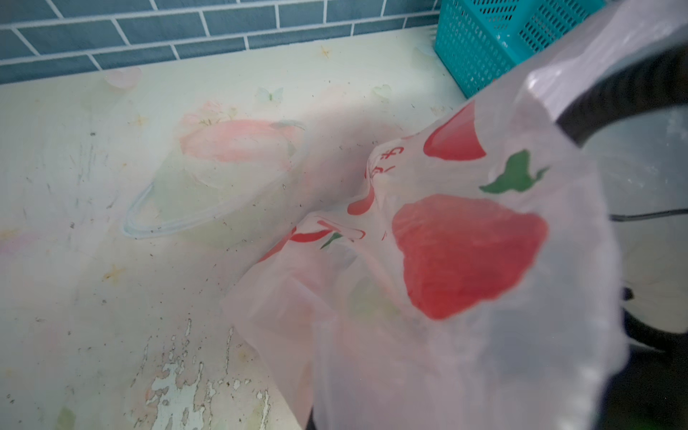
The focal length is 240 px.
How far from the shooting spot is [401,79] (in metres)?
0.44

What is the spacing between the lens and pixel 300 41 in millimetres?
483

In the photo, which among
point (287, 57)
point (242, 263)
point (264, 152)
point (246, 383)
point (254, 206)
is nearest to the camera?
point (246, 383)

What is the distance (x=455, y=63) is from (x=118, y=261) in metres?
0.59

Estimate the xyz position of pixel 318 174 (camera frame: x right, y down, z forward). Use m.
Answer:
(-0.024, -0.080, 0.349)

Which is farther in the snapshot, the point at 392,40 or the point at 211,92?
the point at 392,40

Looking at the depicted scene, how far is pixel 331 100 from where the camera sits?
0.41 m

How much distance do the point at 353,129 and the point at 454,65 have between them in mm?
235

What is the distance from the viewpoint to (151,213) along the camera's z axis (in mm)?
307

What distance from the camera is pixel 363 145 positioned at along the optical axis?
37.7 centimetres

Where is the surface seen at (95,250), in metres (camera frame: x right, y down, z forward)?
(-0.284, 0.017, 0.285)

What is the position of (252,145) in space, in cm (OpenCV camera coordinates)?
(-12.4, -12.3, 35.8)

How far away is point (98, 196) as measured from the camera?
1.015 ft

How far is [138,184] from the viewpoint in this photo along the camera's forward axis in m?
0.32

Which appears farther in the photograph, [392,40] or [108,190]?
[392,40]

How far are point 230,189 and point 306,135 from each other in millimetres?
137

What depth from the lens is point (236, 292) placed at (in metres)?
0.28

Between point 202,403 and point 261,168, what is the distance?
0.875 ft

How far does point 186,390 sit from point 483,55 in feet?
1.86

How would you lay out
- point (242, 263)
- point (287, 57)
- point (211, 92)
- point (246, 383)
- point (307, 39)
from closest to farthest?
point (246, 383)
point (242, 263)
point (211, 92)
point (287, 57)
point (307, 39)

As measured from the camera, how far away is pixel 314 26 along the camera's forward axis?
0.47 meters

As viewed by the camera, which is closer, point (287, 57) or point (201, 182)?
point (201, 182)

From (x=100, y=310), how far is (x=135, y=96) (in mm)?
304
